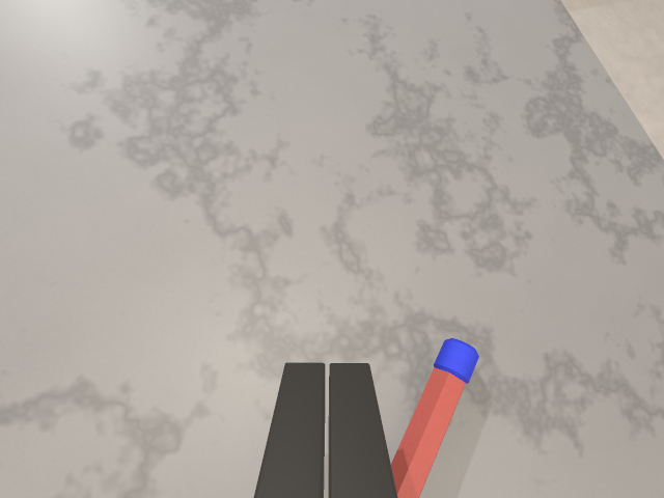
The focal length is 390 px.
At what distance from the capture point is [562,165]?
0.142m

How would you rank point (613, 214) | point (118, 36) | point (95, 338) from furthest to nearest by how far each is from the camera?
point (613, 214) → point (118, 36) → point (95, 338)

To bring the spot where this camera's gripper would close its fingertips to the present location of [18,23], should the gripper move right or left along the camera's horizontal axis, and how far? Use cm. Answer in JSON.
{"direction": "left", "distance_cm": 8.9}

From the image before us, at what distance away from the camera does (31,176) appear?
0.335 ft

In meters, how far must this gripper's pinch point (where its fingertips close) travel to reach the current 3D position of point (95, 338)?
0.058

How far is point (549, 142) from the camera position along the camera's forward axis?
0.143 m

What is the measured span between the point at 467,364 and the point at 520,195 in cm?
6.5

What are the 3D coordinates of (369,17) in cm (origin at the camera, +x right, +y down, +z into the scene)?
(1.4, -8.4, 14.1)

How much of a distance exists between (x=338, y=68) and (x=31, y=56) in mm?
90

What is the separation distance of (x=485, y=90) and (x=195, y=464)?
5.88 inches

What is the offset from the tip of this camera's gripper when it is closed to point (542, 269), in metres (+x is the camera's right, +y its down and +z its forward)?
(0.070, -0.027, 0.036)

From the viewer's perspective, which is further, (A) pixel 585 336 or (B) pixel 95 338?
(A) pixel 585 336

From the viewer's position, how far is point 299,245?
4.43 inches

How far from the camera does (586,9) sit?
1.449 metres

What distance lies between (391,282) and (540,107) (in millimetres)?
93

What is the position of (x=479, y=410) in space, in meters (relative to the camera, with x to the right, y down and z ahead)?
(0.042, 0.046, 0.111)

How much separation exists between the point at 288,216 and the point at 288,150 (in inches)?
0.84

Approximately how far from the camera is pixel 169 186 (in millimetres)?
109

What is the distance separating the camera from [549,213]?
0.442 ft

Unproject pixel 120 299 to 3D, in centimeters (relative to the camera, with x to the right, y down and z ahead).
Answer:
(-5.3, 1.3, 9.9)

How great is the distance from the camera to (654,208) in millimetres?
145

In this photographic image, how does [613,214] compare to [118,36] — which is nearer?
[118,36]

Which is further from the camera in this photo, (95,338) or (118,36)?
(118,36)

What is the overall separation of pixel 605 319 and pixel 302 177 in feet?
0.355

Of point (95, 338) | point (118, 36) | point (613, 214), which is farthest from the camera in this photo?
point (613, 214)

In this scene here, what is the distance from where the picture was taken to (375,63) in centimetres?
13.6
